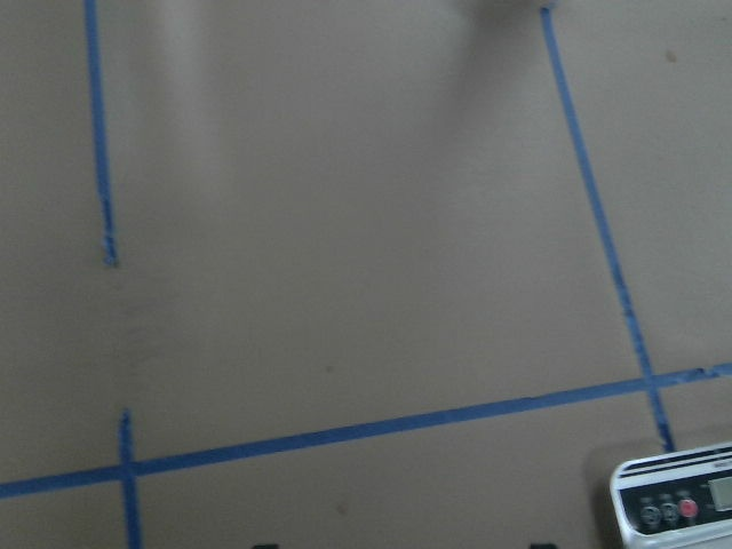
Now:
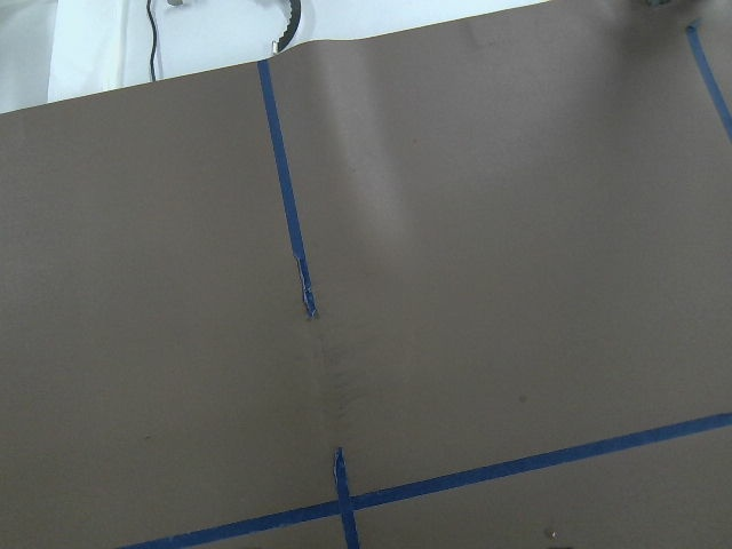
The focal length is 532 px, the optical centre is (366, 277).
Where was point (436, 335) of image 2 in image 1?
[249, 296]
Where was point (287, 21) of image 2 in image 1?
out of view
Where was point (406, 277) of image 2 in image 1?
[224, 231]
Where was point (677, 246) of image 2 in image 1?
[509, 223]
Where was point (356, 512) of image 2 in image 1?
[138, 479]
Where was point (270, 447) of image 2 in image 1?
[48, 405]
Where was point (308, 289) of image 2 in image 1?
[109, 235]
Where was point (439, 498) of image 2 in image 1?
[230, 466]
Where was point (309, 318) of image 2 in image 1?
[108, 266]
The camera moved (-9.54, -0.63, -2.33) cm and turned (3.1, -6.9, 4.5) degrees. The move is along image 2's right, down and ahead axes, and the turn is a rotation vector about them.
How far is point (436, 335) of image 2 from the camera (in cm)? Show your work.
In image 1: (249, 296)
Lens distortion: small
With the camera's turn undone = (249, 296) rotated by (-3.1, 6.9, -4.5) degrees = (317, 331)
Shift in x = 317 - 436 = -119 px
Pixels from centre = 317 - 366 = -49 px
Depth = (focal length × move right - pixels from centre × move ahead) / shift = (532 × (-9.54) - (-49) × (-2.33)) / (-119) = (-5075.28 - 114.17) / (-119) = -5189.45 / (-119) = 43.6 cm
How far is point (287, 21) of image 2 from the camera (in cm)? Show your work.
In image 1: out of view, so can't triangulate
Depth by eye ≈ 57.2 cm
